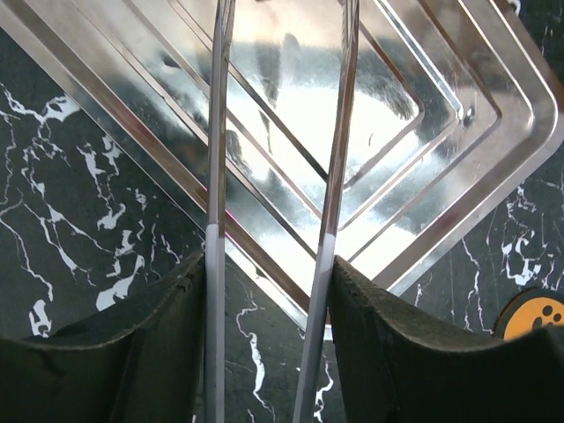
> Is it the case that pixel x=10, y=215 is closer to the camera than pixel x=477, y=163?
Yes.
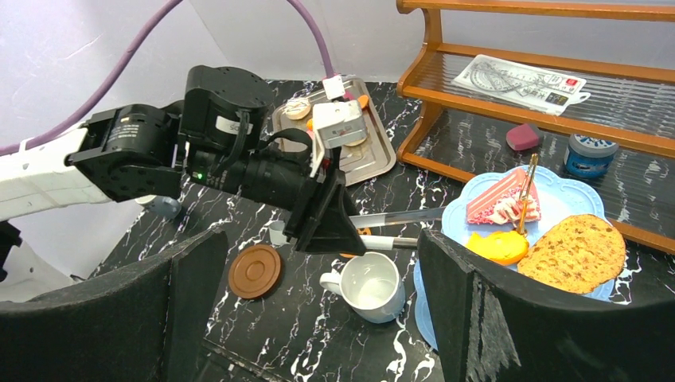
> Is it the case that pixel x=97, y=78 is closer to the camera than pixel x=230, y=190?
No.
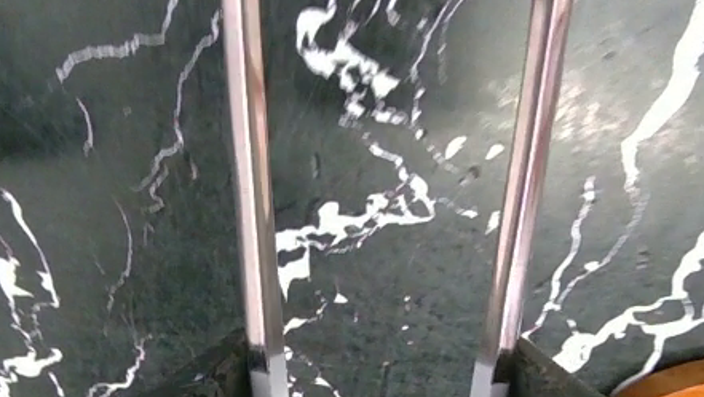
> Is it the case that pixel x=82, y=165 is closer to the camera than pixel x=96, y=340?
Yes.
